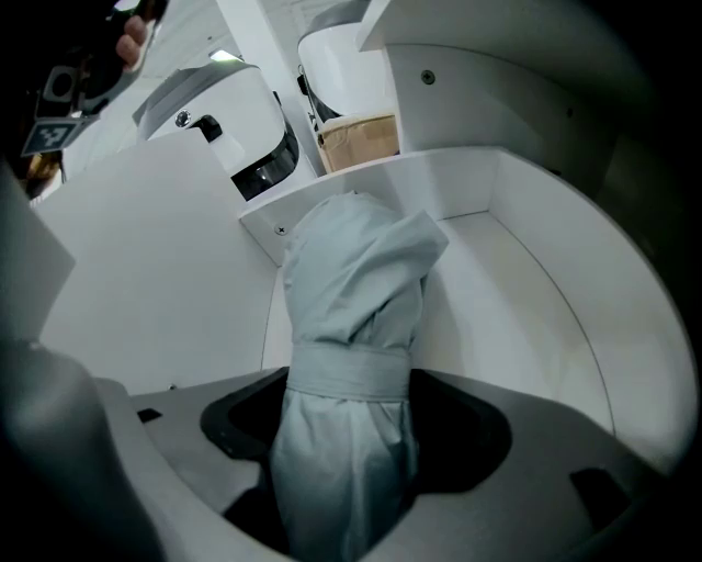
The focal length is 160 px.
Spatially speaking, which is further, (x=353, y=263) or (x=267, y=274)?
(x=267, y=274)

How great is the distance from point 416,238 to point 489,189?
15.0cm

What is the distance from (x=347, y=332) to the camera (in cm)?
7.7

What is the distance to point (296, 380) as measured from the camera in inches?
3.13

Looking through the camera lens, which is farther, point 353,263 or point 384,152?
point 384,152

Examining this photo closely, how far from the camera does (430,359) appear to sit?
0.334 feet

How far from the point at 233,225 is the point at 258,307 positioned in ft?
0.281

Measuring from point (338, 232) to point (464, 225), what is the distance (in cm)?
15.1

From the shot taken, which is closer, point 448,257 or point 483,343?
point 483,343

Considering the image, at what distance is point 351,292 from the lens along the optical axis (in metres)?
0.084

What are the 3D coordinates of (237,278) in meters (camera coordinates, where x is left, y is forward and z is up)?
(0.105, 0.135, 0.005)

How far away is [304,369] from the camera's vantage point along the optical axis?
8.0 cm

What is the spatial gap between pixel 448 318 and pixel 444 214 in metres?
0.121

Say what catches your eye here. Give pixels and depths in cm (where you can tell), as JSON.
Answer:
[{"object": "open white drawer", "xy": [538, 318]}, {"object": "folded grey umbrella", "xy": [352, 295], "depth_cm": 8.3}]

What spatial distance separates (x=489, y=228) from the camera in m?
0.145

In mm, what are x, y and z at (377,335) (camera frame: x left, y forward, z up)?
(-13, 81, -26)

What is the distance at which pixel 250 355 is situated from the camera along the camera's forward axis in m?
0.129

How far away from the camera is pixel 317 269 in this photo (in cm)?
9.3
